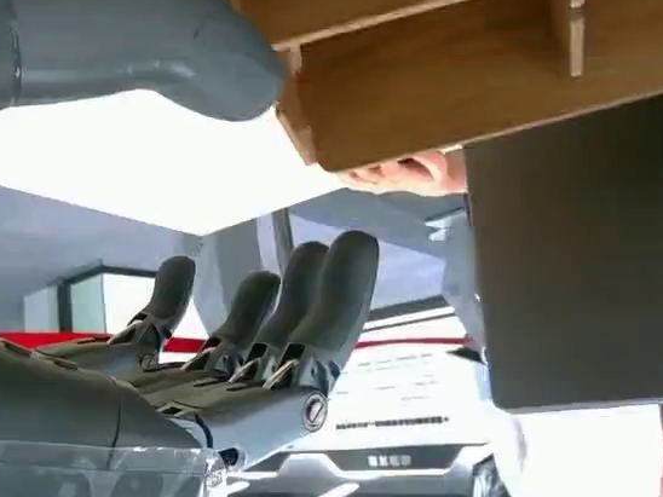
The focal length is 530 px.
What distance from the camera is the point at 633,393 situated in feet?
0.708

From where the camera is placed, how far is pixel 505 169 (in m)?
0.245

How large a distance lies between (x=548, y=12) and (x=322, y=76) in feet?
0.279

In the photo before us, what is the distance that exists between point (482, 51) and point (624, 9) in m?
0.048

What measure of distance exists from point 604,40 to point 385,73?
76mm

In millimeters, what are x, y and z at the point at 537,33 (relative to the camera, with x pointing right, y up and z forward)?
(74, 78, 201)

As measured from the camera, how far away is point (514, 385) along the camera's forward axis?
22.3 cm

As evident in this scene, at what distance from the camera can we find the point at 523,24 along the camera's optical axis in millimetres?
203

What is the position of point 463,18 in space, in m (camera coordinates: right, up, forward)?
(0.050, 0.087, 0.207)

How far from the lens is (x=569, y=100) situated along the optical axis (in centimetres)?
19.4

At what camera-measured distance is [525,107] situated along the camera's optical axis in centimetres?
19.8

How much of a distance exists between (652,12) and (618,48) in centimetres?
1.6

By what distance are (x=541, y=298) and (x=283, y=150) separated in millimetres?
309

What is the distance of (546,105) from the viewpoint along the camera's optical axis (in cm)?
19.6

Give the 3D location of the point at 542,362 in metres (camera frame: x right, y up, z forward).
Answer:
(0.087, -0.047, 0.224)

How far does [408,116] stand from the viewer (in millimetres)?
207

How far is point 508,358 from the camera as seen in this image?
226 millimetres

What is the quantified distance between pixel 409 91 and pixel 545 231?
0.086 m
